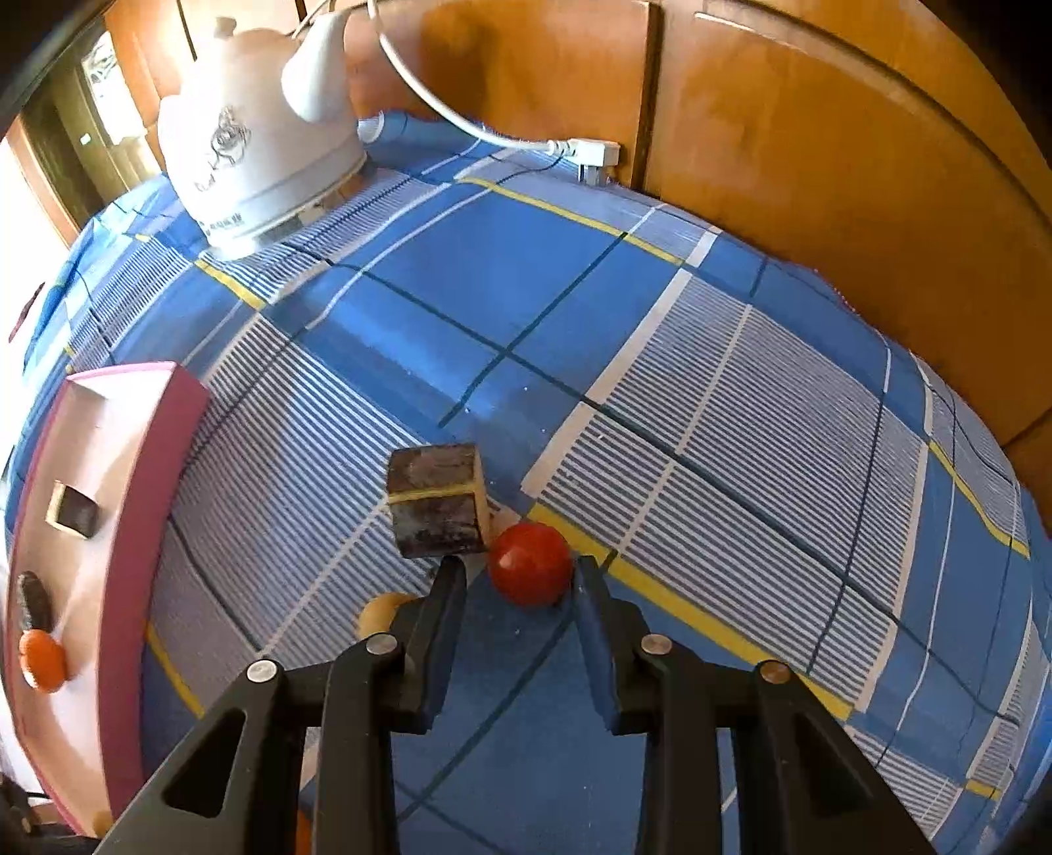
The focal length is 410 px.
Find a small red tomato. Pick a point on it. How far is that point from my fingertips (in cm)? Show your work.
Where the fingertips would meet: pixel (520, 570), depth ≈ 12.9 cm
Small red tomato: pixel (531, 559), depth ≈ 11.5 cm
Forward = object depth - fingertip depth = 11.5 - 12.9 = -1.4 cm
Right of the fingertips ≈ 0.3 cm
Down from the fingertips ≈ -0.8 cm
Distance = √(forward² + right² + down²) = √((-1.4)² + 0.3² + (-0.8)²) = 1.6 cm
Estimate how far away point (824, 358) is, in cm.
16.3
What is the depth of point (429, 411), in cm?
15.5
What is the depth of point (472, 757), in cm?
10.6
